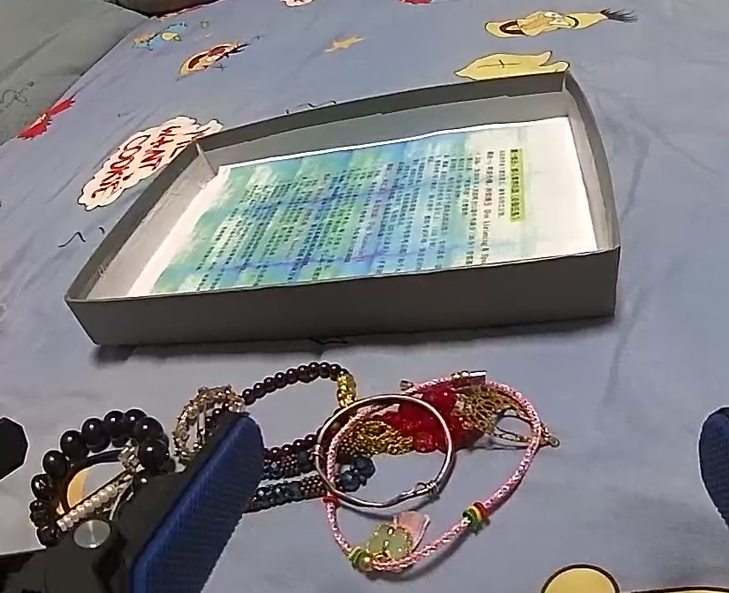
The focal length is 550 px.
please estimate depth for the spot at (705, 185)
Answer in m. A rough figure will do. 0.25 m
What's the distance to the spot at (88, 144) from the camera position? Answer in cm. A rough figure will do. 61 cm
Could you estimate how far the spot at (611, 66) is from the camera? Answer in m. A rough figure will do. 0.38 m
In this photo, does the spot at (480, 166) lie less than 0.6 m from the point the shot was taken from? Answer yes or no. Yes
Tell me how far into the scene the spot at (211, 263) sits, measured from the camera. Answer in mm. 334 mm
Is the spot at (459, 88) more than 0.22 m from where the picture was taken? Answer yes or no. Yes
